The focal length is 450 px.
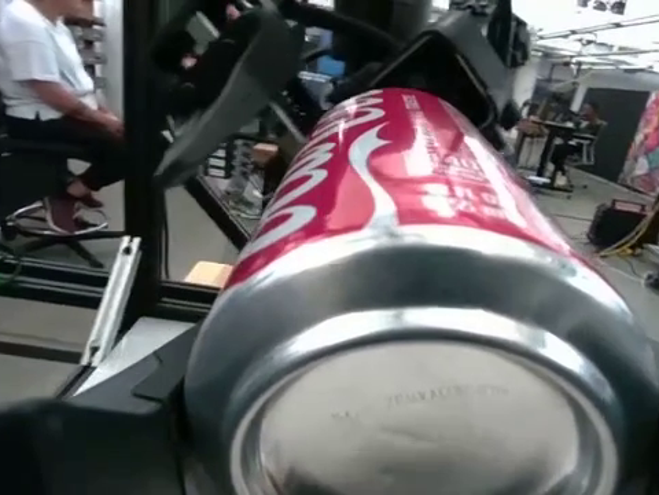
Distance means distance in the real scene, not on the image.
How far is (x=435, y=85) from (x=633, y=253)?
3.919 meters

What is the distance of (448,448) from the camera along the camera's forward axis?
64 mm

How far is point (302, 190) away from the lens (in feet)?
0.271

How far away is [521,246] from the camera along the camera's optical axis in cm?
5.6

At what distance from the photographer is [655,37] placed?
386.6 cm

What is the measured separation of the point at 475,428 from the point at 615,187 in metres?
4.671

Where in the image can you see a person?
[35,83]

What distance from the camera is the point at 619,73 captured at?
3.930 meters

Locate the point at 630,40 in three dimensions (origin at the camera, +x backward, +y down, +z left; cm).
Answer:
(-392.7, -189.7, -276.8)

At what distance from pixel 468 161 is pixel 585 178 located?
480.8 cm

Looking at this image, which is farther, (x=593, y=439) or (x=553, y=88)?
(x=553, y=88)

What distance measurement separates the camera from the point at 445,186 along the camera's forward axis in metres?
0.069

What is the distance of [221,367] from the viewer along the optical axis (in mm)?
61

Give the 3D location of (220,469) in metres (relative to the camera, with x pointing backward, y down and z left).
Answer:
(-0.065, 0.032, 0.016)

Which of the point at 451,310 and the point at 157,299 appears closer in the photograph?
the point at 451,310

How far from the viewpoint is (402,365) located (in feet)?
0.187

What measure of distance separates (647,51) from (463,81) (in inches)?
197.08

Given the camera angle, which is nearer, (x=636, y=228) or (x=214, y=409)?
(x=214, y=409)
